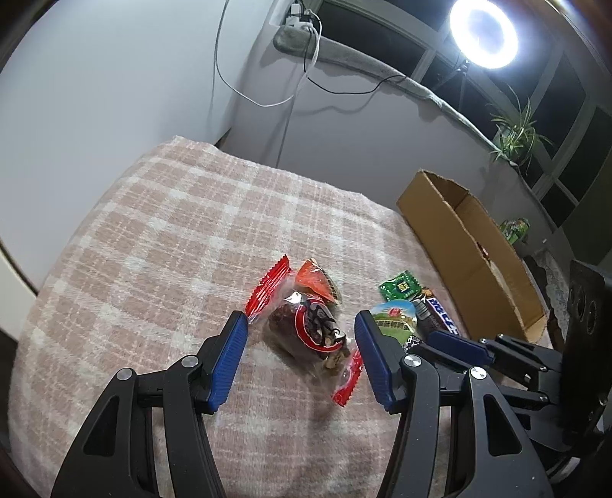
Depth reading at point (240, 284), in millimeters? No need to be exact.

152

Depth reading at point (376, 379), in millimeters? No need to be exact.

78

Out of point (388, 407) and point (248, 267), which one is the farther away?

point (248, 267)

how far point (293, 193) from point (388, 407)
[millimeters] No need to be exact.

209

